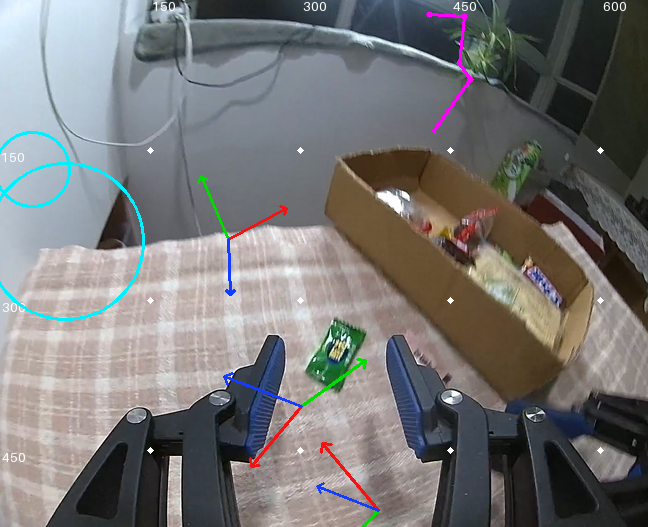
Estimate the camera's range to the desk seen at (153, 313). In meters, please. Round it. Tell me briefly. 0.18 metres, roughly.
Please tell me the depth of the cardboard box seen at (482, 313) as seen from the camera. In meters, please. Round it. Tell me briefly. Around 0.17 metres.
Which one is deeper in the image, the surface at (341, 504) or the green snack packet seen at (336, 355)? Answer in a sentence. The green snack packet seen at (336, 355) sits farther back.
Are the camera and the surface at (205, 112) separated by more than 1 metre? No.
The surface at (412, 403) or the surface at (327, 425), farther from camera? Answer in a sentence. The surface at (327, 425) sits farther back.
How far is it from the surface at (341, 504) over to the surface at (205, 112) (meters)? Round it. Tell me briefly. Around 0.63 metres.
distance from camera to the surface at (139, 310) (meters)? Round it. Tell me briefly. About 0.18 metres from the camera.
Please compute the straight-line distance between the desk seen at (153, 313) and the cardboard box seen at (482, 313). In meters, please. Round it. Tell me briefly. Close to 0.23 metres.
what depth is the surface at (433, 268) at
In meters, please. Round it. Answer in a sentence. That's 0.20 metres.
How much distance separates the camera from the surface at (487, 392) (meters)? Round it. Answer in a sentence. The camera is 0.18 metres from the surface at (487, 392).
